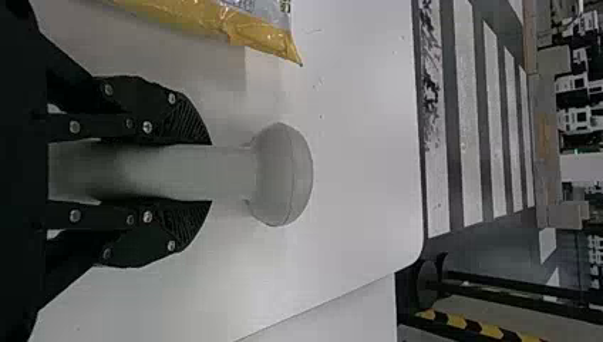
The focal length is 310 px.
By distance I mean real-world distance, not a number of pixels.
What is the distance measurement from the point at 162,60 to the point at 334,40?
7.57 inches

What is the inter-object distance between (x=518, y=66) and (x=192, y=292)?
586.6 cm

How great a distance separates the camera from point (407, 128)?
17.16 inches

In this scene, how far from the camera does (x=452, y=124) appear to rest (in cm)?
263.0

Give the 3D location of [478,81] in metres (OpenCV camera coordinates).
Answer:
(1.806, -0.920, 3.219)

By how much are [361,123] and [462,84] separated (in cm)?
297.8

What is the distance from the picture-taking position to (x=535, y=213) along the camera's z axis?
5.092 metres

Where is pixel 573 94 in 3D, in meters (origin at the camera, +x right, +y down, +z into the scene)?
(6.081, -1.702, 6.964)

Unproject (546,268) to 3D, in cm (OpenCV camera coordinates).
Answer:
(438.8, 180.5, 558.6)

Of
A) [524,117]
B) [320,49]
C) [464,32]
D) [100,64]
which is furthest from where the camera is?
[524,117]

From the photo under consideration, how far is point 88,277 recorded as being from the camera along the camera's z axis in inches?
6.65

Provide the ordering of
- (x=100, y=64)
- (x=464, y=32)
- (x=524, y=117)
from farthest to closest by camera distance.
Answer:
(x=524, y=117) > (x=464, y=32) > (x=100, y=64)

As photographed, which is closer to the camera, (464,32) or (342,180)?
(342,180)

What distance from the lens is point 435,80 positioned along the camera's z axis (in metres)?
2.432

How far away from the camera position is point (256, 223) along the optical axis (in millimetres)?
248

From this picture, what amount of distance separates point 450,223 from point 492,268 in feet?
4.218

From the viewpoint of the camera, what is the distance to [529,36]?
5185 mm

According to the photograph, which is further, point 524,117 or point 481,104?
point 524,117

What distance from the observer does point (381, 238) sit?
37.6 cm

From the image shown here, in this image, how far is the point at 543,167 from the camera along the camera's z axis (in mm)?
5477

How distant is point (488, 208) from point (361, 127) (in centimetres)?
344.6

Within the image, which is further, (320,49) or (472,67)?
(472,67)

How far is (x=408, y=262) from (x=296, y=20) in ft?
1.098
